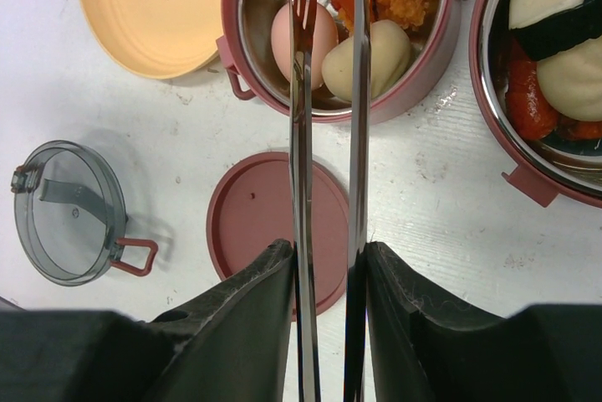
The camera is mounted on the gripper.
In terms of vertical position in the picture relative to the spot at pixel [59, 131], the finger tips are further down.
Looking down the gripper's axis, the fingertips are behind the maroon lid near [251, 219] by 11.4 cm.
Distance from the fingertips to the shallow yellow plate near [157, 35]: 29.8 cm.
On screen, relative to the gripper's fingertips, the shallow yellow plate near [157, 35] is higher.
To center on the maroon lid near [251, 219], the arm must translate left.
